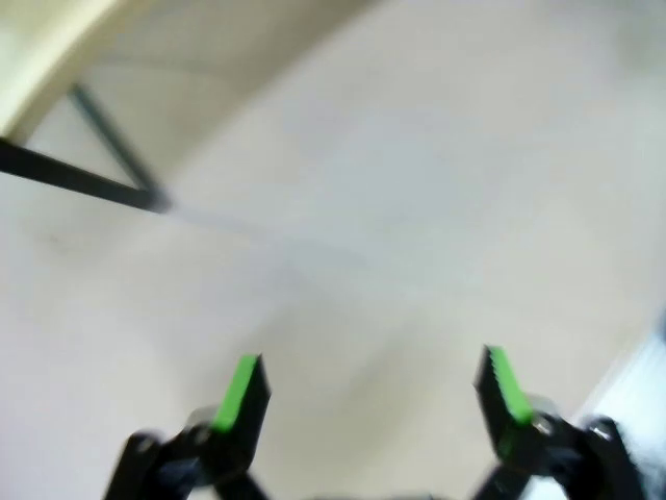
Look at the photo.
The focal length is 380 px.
what is distance of the black shelf leg at (90, 186) to the camera
(in inches)
Answer:
5.8 inches or so.
Using depth, how far is the surface at (283, 294) from the black shelf leg at (90, 186)? (in inches)
Answer:
I'd say 5.5 inches.
I need the actual distance from the surface at (381, 42) to the surface at (389, 72), not the on-screen one. (in inches)
Answer:
Best guess: 1.1 inches.
What is the true 3D distance from the surface at (326, 438) to the surface at (441, 192)? (in inches)
Answer:
7.5 inches or so.
Tell me the distance from the camera to the surface at (311, 75). (in inches)
Answer:
Maybe 9.8 inches.
How far is the surface at (441, 192) from where the picture was taken? (in inches)
Answer:
The depth is 9.9 inches.
What is the true 3D distance from the surface at (311, 75) to the surface at (628, 246)? (in inches)
Answer:
It comes to 11.9 inches.
Camera-to-surface at (326, 438) range? (in inches)
Answer:
9.8 inches or so.
